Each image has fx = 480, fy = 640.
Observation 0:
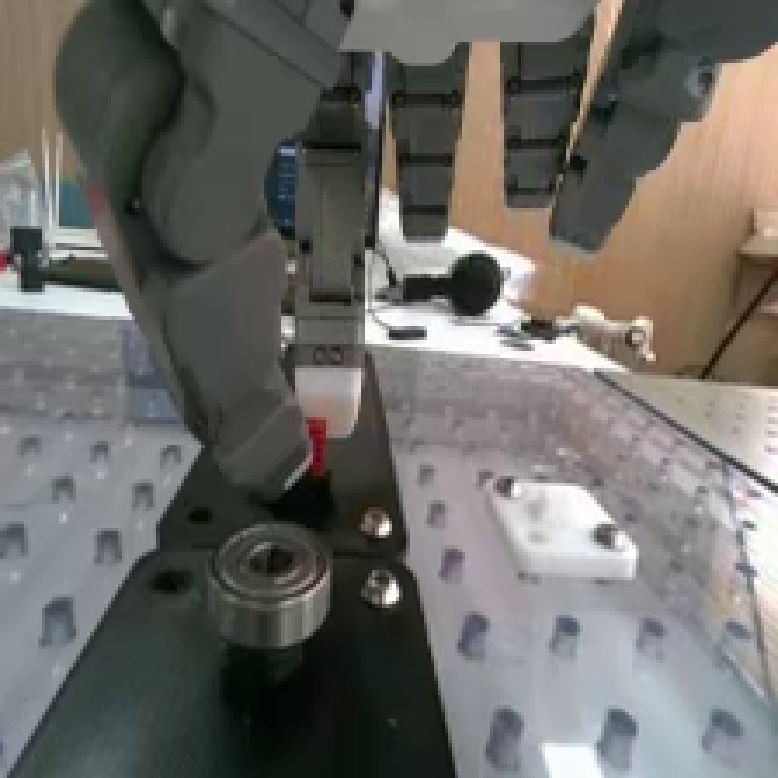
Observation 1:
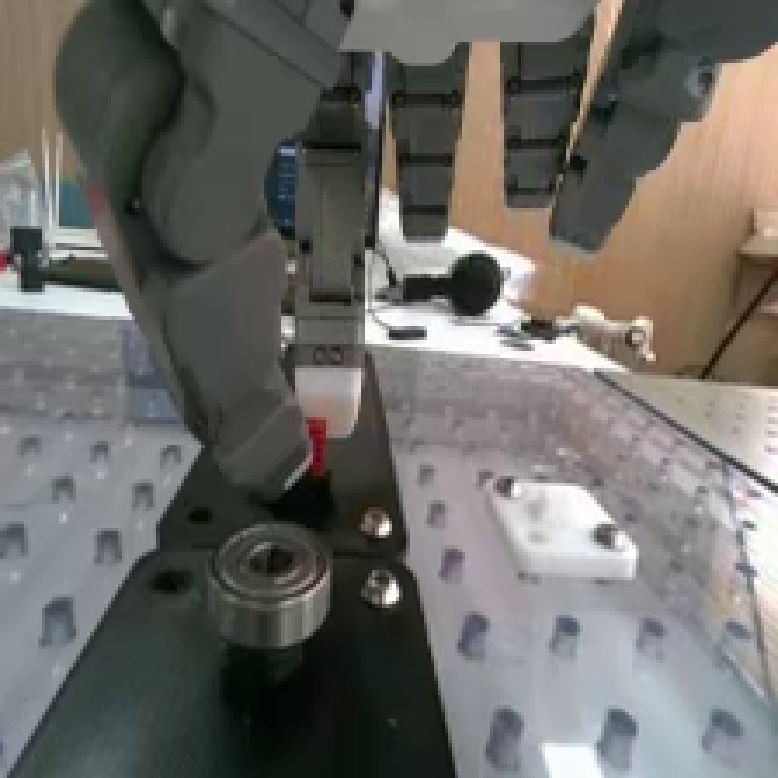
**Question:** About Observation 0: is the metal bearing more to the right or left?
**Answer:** left

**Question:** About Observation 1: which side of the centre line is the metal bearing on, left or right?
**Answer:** left

